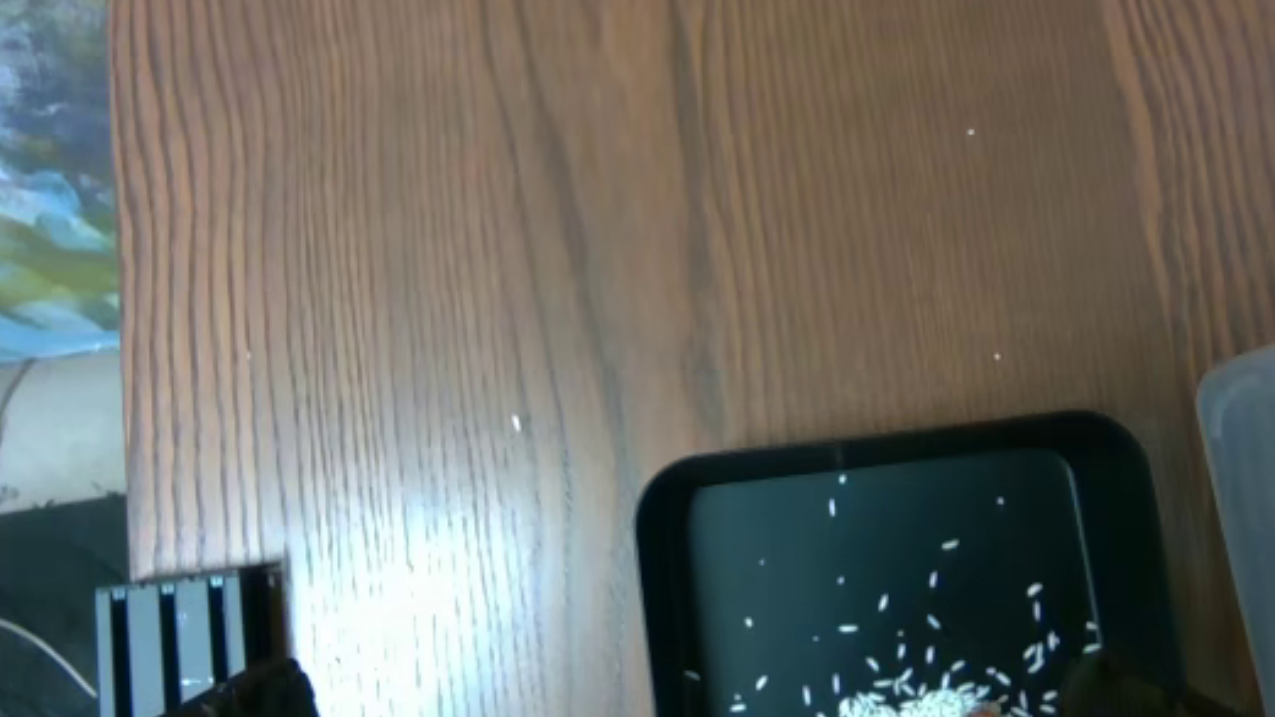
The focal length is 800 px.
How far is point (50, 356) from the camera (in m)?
1.242
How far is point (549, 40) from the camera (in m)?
0.352
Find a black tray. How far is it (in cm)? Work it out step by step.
Location: (1029, 488)
Endpoints: (651, 662), (1169, 602)
Size in the image = sqrt((1169 - 651)**2 + (662 - 602)**2) = 521 px
Physical size ~ 19.0 cm
Depth = focal length * physical size / size in the image = 800 * 19.0 / 521 = 29.2 cm
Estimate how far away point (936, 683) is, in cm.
31.5
